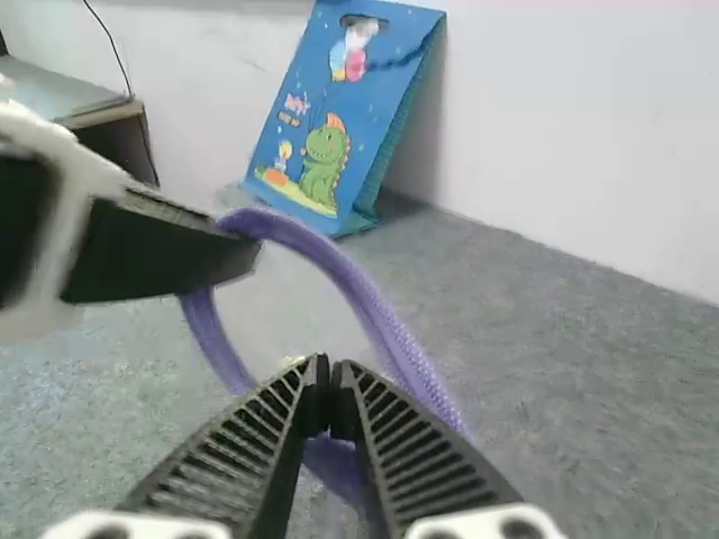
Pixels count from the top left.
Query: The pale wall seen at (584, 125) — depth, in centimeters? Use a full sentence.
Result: The pale wall seen at (584, 125) sits 46.5 centimeters from the camera.
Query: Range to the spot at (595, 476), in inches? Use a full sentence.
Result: Measured from the camera, the spot at (595, 476) is 12.0 inches away.
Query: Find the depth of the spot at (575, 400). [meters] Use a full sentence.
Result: The camera is separated from the spot at (575, 400) by 0.356 meters.
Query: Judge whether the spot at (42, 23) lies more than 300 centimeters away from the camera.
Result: No
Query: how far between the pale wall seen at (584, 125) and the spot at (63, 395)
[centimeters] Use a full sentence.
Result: The segment joining the pale wall seen at (584, 125) and the spot at (63, 395) has a length of 48.5 centimeters.
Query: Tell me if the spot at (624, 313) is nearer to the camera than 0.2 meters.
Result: No
